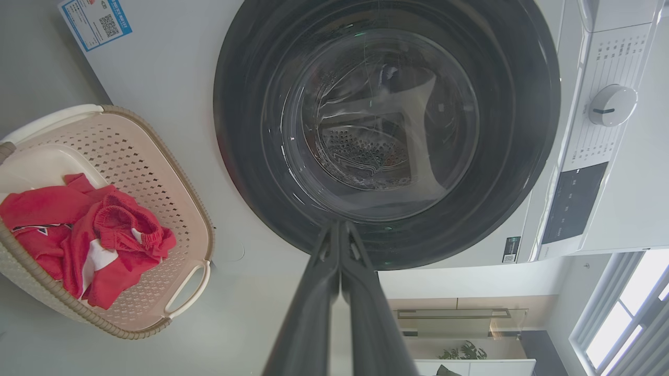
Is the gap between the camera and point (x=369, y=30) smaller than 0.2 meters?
No.
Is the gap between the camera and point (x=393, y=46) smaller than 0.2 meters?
No.
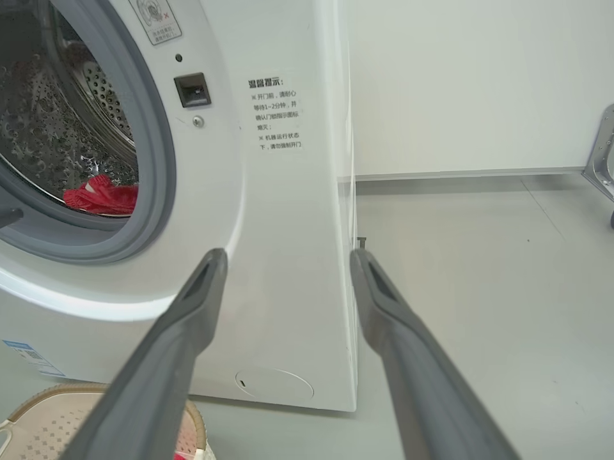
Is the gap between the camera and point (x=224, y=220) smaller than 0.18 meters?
No.
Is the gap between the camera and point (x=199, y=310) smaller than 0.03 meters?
No.
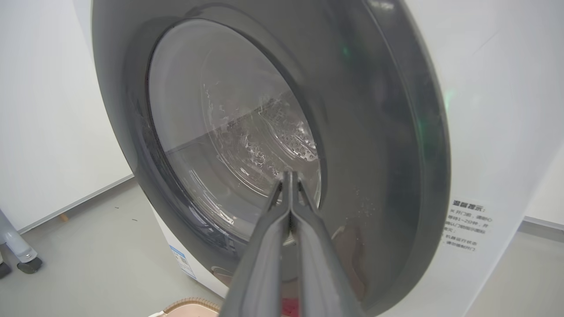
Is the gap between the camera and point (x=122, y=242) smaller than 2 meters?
Yes.
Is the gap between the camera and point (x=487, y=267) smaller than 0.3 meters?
Yes.
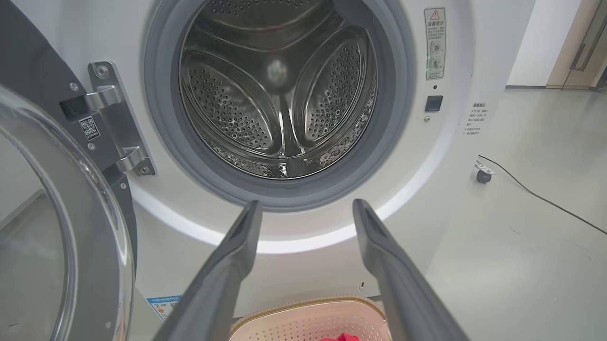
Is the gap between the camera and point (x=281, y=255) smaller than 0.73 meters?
Yes.
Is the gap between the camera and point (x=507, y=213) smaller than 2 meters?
Yes.
